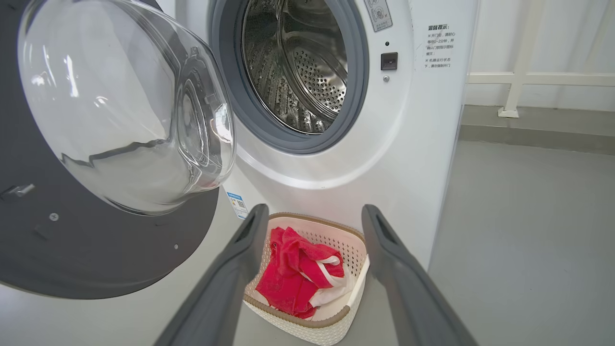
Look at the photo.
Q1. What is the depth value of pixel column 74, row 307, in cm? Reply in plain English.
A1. Pixel column 74, row 307 has a depth from the camera of 62.8 centimeters.

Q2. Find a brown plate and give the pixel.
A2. I don't see a brown plate.

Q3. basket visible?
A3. yes

